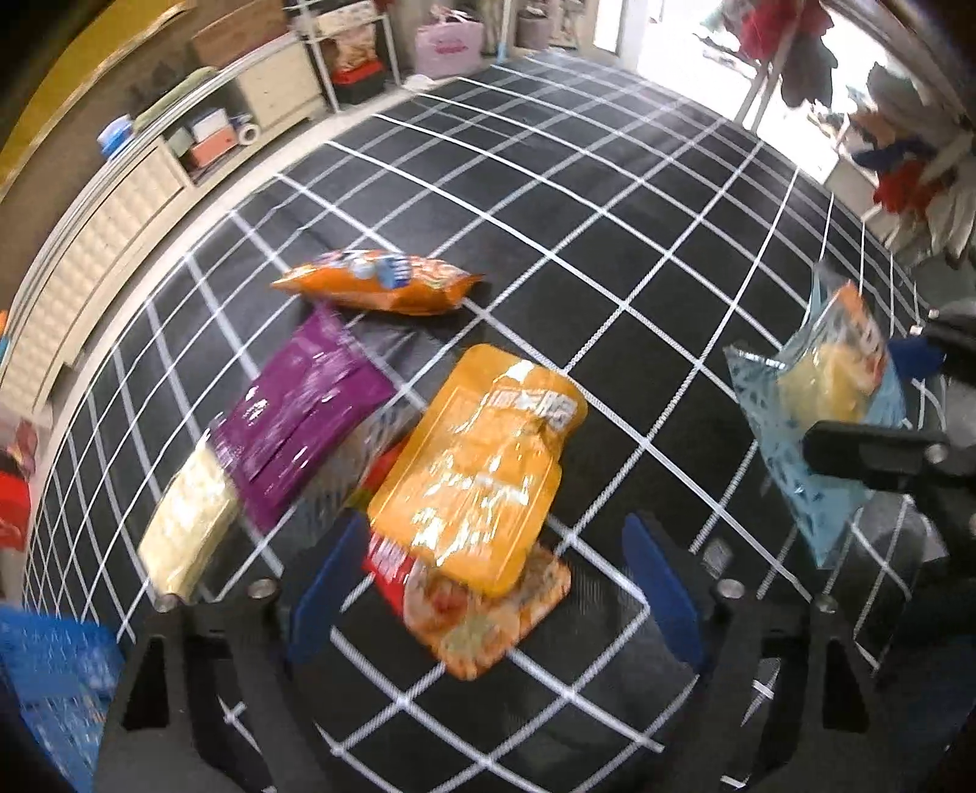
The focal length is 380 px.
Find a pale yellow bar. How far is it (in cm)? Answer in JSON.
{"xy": [190, 525], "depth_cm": 12.8}
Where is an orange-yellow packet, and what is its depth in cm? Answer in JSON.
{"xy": [482, 464], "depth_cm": 13.7}
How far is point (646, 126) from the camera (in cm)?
23.2
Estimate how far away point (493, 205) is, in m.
0.197
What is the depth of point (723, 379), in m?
0.158
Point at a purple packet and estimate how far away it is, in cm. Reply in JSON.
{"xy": [299, 415], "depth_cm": 12.4}
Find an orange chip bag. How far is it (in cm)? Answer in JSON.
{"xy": [379, 284], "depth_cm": 15.7}
